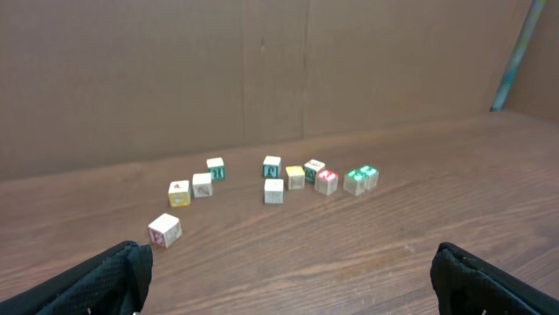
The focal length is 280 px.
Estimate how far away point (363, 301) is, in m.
0.316
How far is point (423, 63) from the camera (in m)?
0.740
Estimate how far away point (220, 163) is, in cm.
53.3
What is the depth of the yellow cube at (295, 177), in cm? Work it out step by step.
Real size ≈ 3.9 cm
Endpoints: (294, 166), (296, 188)
Size in the image = √((296 - 294)² + (188 - 166)²) = 22 px
Distance from the camera = focal length · real size / size in the image = 280 · 3.9 / 22 = 49.6 cm
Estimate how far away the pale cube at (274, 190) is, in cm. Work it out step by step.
Real size ≈ 3.9 cm
Endpoints: (274, 179), (274, 203)
Size in the image = 203 - 179 = 24 px
Distance from the camera = focal length · real size / size in the image = 280 · 3.9 / 24 = 45.5 cm
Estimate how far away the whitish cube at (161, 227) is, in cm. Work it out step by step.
Real size ≈ 3.8 cm
Endpoints: (155, 220), (174, 241)
Size in the image = √((174 - 155)² + (241 - 220)²) = 28 px
Distance from the camera = focal length · real size / size in the image = 280 · 3.8 / 28 = 38.0 cm
